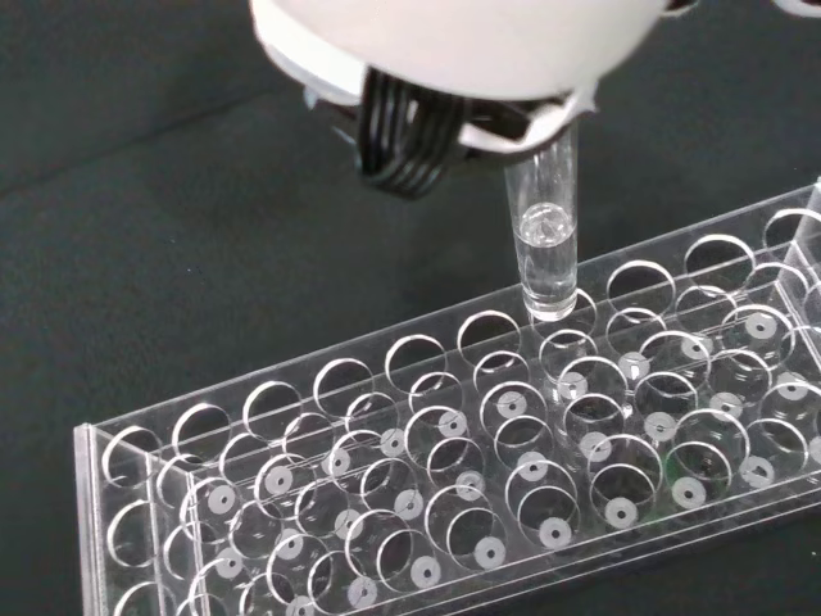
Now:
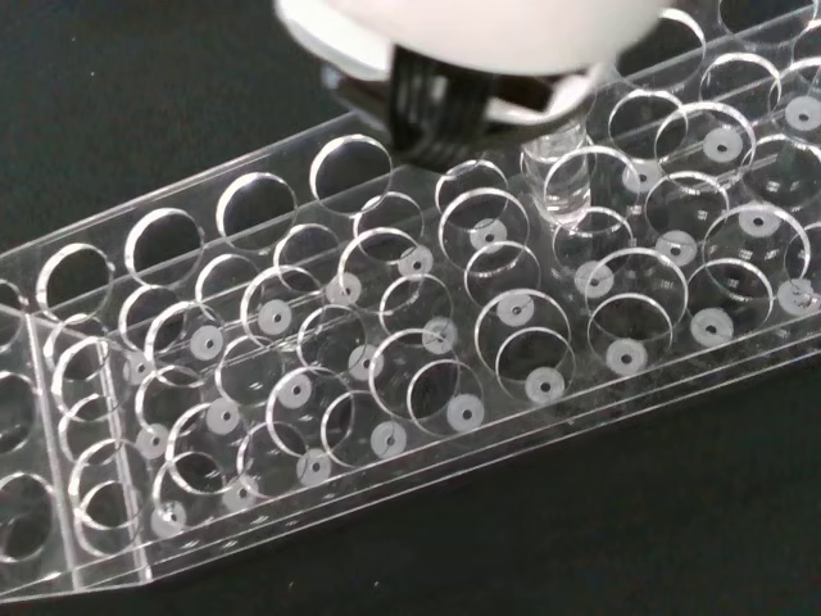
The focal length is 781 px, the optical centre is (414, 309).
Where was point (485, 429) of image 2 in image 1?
[507, 567]
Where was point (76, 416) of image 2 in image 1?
[173, 538]
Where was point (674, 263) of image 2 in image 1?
[657, 441]
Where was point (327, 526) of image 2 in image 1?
out of view
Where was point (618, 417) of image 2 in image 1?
[617, 562]
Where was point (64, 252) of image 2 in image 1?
[194, 409]
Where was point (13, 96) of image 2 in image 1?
[130, 270]
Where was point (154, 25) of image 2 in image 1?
[250, 221]
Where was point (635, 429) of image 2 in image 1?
[629, 574]
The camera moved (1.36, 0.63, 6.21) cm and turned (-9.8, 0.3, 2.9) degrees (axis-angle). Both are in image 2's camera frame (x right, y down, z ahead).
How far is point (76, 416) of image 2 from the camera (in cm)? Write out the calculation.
Match in image 1: (173, 538)
Lens distortion: small
Without the rotation = (173, 538) rotated by (9.8, -0.3, -2.9) degrees = (185, 410)
Parallax in x = 185 - 76 = 109 px
Pixels from centre = 185 - 414 = -229 px
Depth = (focal length · move right - pixels from centre · move ahead) / parallax = (781 · 1.36 - (-229) · 6.21) / 109 = (1062.16 - (-1422.09)) / 109 = 2484.25 / 109 = 22.8 cm
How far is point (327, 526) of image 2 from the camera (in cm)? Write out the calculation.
Match in image 1: out of view, so can't triangulate
Depth by eye ≈ 23.0 cm
